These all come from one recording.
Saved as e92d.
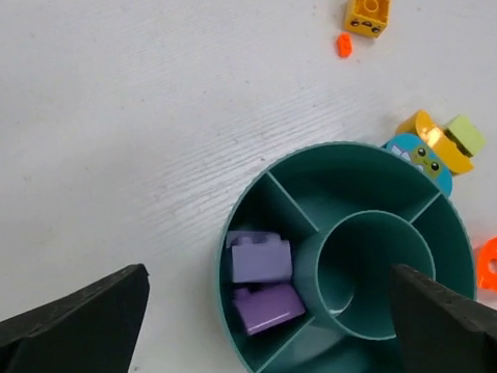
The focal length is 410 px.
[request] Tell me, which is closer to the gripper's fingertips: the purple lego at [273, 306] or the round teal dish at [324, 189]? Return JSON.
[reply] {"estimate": "purple lego"}
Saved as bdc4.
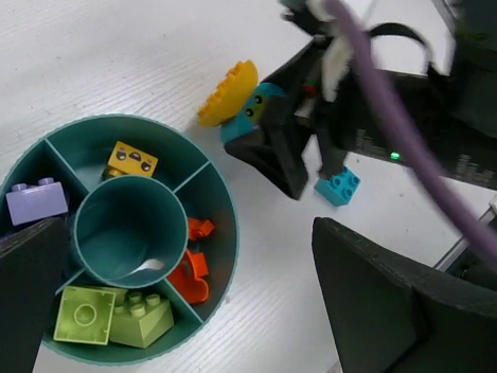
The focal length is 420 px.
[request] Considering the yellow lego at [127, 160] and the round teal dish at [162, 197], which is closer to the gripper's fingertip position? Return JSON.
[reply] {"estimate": "round teal dish"}
